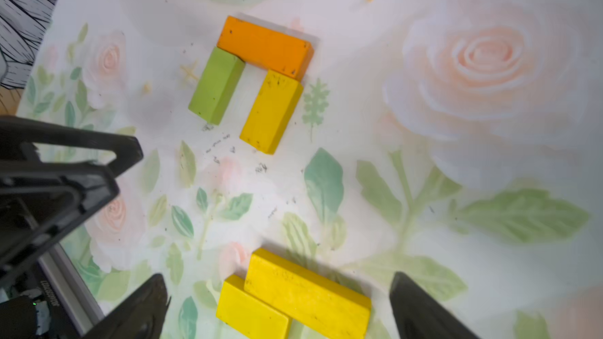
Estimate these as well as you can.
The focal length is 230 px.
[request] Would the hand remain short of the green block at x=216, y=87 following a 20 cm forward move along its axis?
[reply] No
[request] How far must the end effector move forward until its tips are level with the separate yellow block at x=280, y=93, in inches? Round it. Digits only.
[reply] 5
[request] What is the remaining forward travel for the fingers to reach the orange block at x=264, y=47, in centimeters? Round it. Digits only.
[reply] 15
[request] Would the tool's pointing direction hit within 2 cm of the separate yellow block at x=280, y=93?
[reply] No
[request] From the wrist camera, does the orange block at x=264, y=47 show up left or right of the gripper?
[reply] left
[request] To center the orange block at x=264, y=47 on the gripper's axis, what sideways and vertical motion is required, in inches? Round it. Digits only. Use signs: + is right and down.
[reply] -1, -3
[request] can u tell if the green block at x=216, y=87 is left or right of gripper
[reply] left
